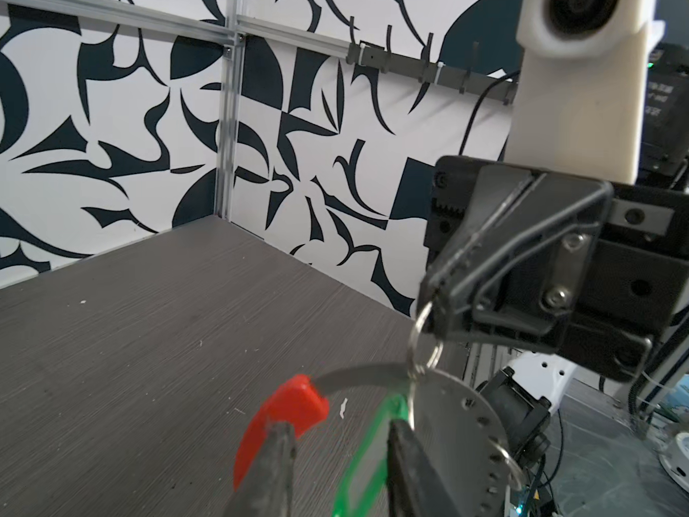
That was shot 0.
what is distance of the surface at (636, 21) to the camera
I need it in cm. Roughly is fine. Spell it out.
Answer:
Ten centimetres.
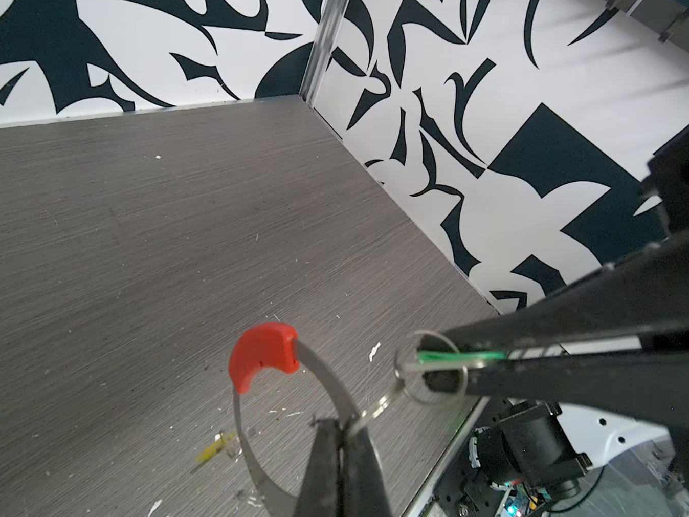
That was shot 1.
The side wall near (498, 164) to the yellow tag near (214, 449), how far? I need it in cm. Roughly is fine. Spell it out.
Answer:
Sixty-two centimetres.
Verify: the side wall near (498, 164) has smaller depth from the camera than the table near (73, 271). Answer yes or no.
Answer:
No.
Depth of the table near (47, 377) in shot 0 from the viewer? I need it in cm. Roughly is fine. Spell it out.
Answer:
Forty-five centimetres.
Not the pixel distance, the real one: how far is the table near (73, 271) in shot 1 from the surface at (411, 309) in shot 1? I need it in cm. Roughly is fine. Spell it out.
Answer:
Forty-nine centimetres.
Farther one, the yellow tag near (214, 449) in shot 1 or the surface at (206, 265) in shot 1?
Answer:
The surface at (206, 265) in shot 1.
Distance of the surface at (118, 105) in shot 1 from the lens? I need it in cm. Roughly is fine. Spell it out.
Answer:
Sixty centimetres.
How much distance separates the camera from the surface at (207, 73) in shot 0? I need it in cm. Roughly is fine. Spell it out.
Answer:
Seventy-eight centimetres.
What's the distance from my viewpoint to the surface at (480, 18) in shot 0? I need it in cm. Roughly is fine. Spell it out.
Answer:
Fifty-eight centimetres.
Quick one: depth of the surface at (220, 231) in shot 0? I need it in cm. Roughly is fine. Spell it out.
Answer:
Eighty-seven centimetres.
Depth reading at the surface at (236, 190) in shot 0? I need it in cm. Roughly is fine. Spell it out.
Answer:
Ninety-five centimetres.
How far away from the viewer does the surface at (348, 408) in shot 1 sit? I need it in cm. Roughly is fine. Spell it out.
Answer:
Eleven centimetres.
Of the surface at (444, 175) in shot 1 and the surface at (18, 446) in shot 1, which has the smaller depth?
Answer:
The surface at (18, 446) in shot 1.
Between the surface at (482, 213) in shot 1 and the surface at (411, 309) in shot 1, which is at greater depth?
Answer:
The surface at (482, 213) in shot 1.
